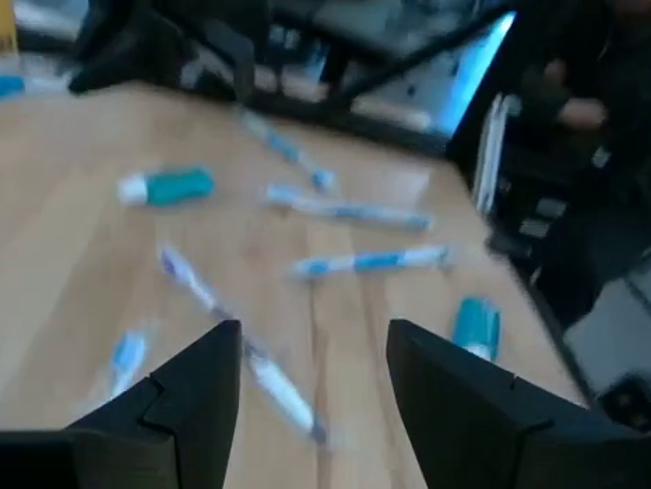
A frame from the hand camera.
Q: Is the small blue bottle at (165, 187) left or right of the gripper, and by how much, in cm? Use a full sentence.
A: Compared with the fingertips, the small blue bottle at (165, 187) sits off to the side by 10.9 cm to the left.
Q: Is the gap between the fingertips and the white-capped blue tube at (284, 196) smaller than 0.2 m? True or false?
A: false
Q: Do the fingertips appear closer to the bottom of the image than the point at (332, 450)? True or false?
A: False.
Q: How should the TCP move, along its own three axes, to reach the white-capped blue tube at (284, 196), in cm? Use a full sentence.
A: The hand-frame displacement from the fingertips to the white-capped blue tube at (284, 196) is 0.3 cm to the right, 4.8 cm down and 37.1 cm forward.
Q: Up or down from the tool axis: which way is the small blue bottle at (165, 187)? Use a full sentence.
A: In the gripper's frame, pointing straight at the small blue bottle at (165, 187) requires the gripper to move down.
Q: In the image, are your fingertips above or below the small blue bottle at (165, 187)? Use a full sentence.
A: In the image, the fingertips are below the small blue bottle at (165, 187).
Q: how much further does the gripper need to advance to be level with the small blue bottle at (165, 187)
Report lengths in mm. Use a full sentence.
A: Only counting the approach direction, the small blue bottle at (165, 187) is forward of the fingertip plane by 321 mm.
